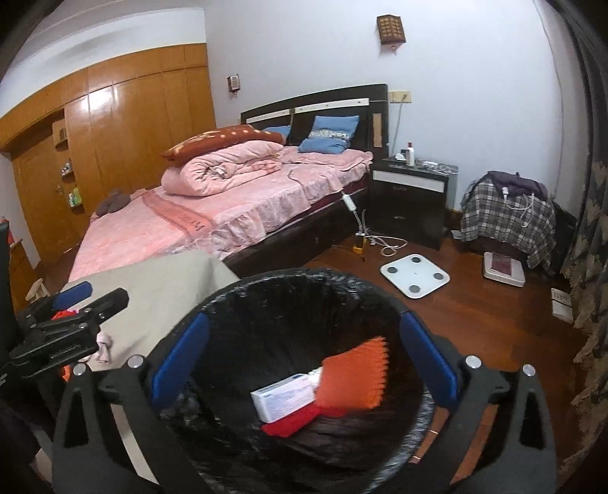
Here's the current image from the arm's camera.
larger camera distance pixel (300, 64) or the black-lined bin at (304, 277)	Pixel (300, 64).
pixel (159, 78) observed depth	212.1 cm.
depth order pixel (500, 314) vs pixel (409, 376) - farther	Pixel (500, 314).
camera range to pixel (451, 190)	123.1 cm.
depth to pixel (136, 283)	42.2 cm.
pixel (450, 369) depth estimate	6.5 cm.
the black-lined bin at (304, 277) to pixel (409, 376) straight line	20.9 cm.
